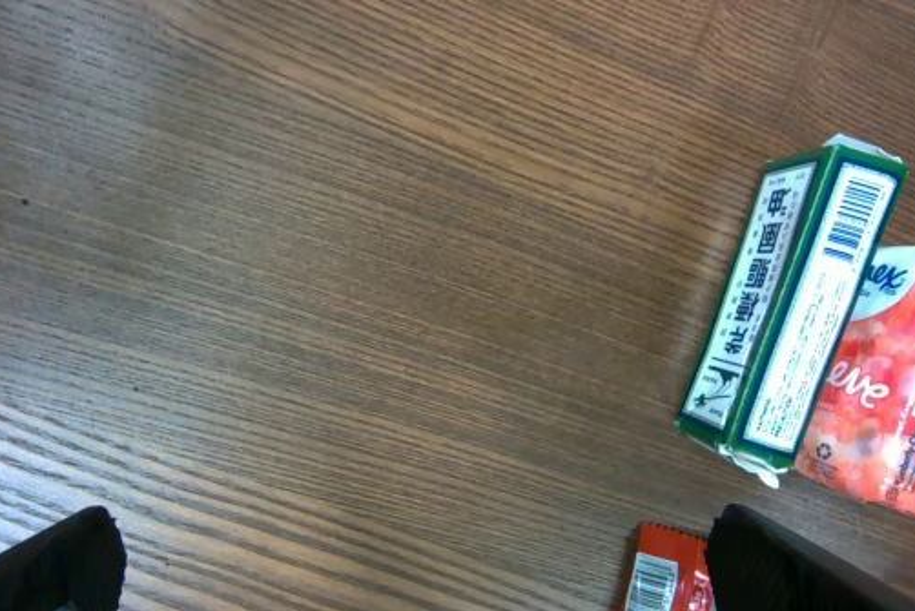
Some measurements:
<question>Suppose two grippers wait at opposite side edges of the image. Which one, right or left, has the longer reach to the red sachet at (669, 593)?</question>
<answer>left</answer>
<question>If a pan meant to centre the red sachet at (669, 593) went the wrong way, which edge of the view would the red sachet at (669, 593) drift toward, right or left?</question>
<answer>right</answer>
